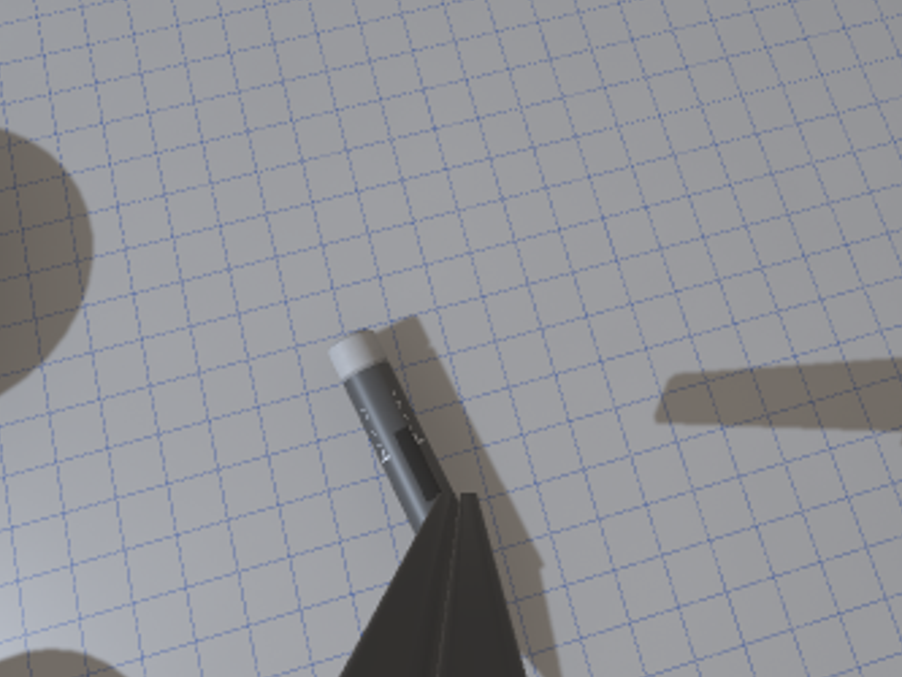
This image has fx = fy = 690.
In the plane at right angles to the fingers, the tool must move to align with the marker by 2 centimetres to the left and 0 centimetres up.
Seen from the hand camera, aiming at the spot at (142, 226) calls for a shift up.
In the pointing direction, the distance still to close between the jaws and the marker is 4 centimetres.
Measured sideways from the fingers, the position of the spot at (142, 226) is 9 centimetres to the left.
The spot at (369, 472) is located 5 centimetres from the end effector's fingertips.
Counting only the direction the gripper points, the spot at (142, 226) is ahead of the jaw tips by 7 centimetres.
